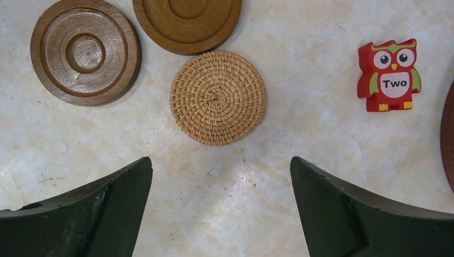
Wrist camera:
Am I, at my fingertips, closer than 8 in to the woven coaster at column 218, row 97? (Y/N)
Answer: Y
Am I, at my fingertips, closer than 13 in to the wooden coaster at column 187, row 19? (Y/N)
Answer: Y
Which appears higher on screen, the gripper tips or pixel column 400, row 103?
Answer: pixel column 400, row 103
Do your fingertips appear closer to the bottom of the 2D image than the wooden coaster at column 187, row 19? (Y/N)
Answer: Y
